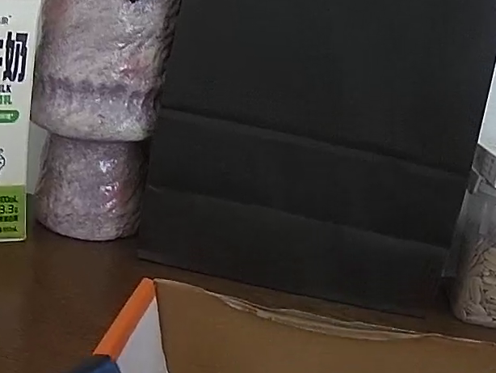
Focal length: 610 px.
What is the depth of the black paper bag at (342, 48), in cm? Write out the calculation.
Physical size ≈ 24.9 cm
Edge pixels: (180, 12), (490, 82)
Apparent size = sqrt((490 - 180)^2 + (82 - 12)^2) = 318 px
Distance = focal length * physical size / apparent size = 610 * 24.9 / 318 = 47.8 cm
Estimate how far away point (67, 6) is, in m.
0.43
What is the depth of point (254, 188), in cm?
48.4
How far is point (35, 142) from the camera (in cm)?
50.5
